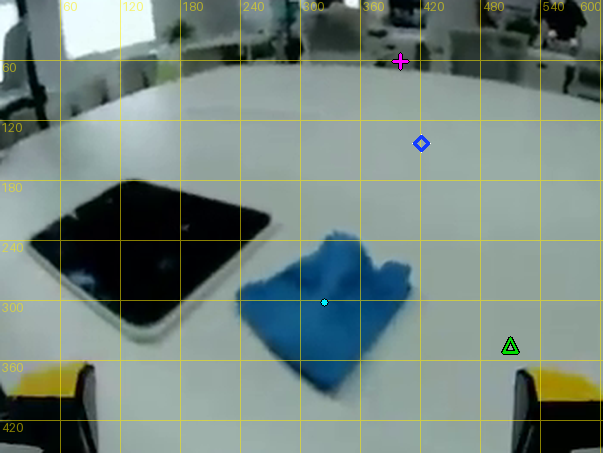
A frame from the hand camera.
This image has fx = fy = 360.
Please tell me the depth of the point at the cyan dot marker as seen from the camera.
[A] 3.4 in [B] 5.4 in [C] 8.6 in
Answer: [C]
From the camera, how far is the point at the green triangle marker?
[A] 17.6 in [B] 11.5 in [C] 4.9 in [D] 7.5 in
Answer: [D]
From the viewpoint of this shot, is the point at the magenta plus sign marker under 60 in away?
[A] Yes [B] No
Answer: [B]
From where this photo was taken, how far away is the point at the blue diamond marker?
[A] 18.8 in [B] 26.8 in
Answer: [A]
